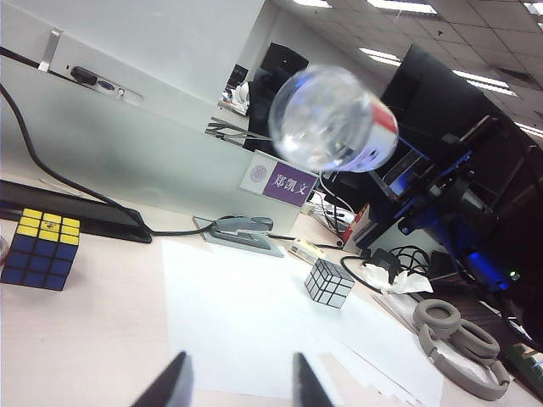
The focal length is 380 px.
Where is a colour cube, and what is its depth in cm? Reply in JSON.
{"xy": [46, 239], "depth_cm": 38.2}
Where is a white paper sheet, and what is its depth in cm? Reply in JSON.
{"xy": [242, 311], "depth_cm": 53.8}
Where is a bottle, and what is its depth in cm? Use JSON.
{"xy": [361, 140], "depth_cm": 25.9}
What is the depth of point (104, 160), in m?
0.655
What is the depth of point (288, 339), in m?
0.527
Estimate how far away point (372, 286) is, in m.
0.884
